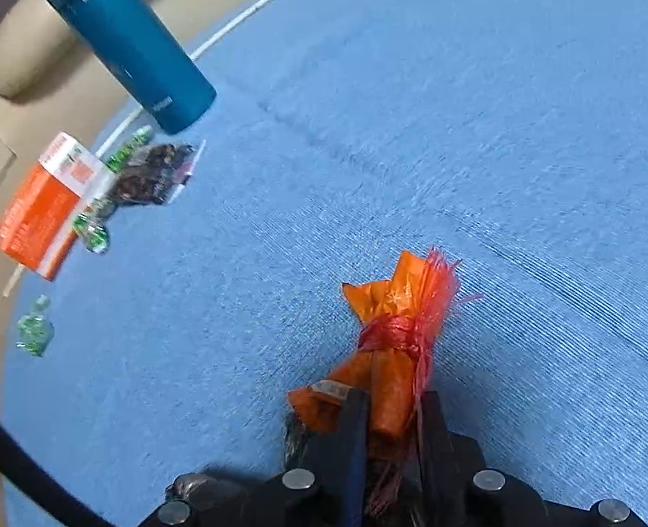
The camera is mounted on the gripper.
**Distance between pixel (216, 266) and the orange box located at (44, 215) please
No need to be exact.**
The straight-line distance between pixel (216, 266) and the orange box located at (44, 215) is 0.23 m.

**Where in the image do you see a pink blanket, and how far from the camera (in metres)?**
I don't see the pink blanket anywhere in the frame.

